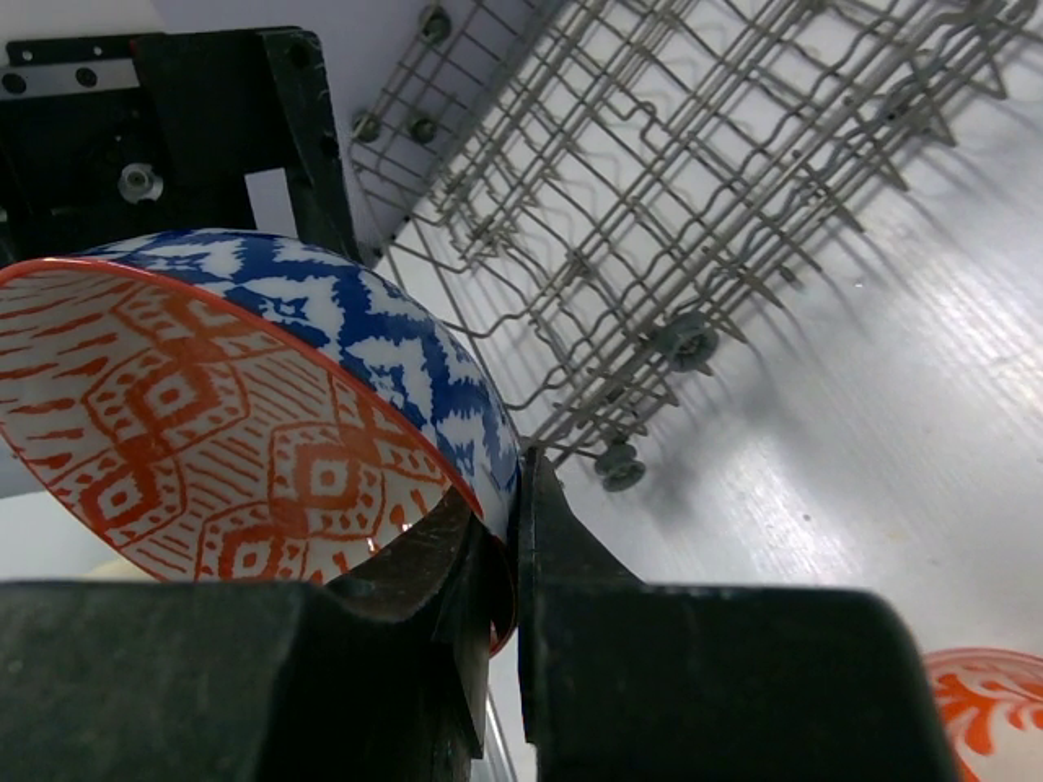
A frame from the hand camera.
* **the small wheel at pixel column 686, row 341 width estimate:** 2.7 cm
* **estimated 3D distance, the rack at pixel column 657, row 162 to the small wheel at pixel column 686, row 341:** 21.0 cm
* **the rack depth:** 47.7 cm
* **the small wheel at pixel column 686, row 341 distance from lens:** 32.6 cm
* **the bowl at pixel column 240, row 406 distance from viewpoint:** 16.2 cm
